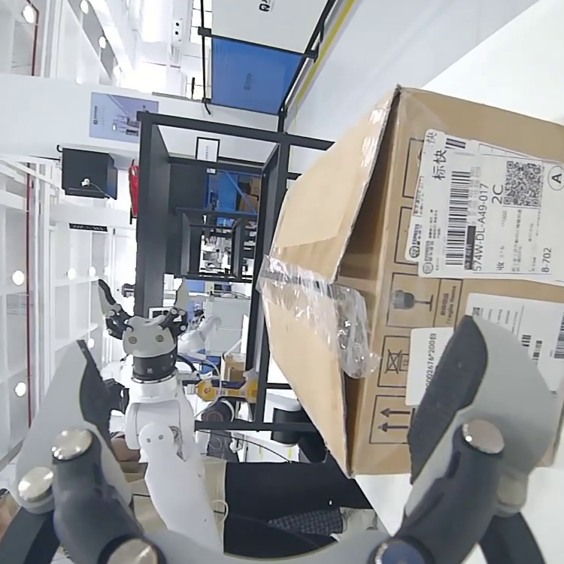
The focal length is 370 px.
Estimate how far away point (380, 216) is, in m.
0.217
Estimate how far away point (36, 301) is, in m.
4.892
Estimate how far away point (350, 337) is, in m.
0.216
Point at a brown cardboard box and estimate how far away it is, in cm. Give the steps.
Position in the image: (343, 225)
Endpoints: (392, 472), (463, 101)
Apparent size = sqrt((463 - 392)**2 + (472 - 101)**2) = 378 px
True size ~ 23.2 cm
Depth = focal length * true size / apparent size = 370 * 23.2 / 378 = 22.7 cm
